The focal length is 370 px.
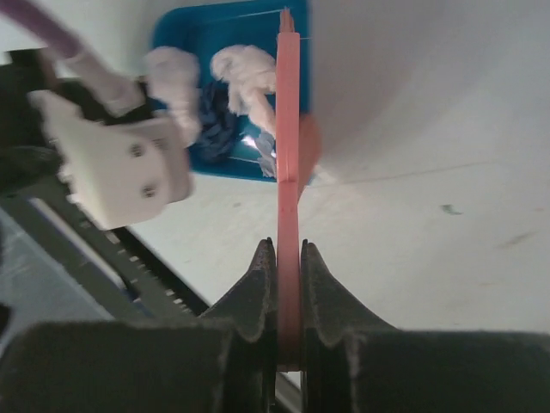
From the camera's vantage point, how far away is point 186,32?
279 mm

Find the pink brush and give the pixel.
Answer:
(288, 172)

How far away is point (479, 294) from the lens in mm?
262

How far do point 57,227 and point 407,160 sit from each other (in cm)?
41.0

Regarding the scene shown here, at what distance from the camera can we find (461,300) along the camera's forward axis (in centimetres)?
27.0

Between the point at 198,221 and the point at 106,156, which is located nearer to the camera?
the point at 106,156

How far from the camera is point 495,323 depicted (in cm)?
26.6

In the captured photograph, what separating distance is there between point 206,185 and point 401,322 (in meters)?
0.20

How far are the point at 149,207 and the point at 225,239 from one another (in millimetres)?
175

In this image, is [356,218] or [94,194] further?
[356,218]

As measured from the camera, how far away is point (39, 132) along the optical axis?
0.19m

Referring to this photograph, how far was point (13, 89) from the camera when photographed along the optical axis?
0.19 m

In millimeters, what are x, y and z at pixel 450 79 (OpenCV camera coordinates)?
(105, -76, 215)

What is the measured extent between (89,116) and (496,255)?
0.26m

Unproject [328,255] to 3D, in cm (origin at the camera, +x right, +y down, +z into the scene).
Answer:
(4.5, 4.0, 30.6)

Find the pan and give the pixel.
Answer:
(220, 26)

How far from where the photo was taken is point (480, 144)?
0.22 meters

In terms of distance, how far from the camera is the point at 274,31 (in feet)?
0.82
